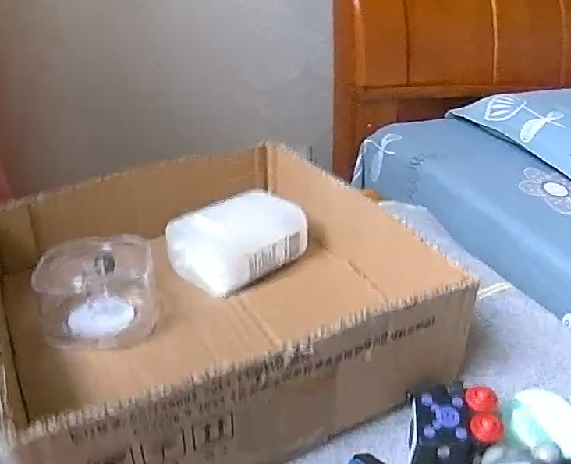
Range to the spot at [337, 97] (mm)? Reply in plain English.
Measured from the camera, the spot at [337, 97] is 1178 millimetres away.
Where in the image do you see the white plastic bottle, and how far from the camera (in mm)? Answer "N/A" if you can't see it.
[236, 240], 395 millimetres
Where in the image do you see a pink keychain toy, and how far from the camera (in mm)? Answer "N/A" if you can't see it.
N/A
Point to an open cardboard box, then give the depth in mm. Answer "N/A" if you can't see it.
[348, 257], 428 millimetres
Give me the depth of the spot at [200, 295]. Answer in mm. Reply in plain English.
Looking through the camera, the spot at [200, 295] is about 399 millimetres away.
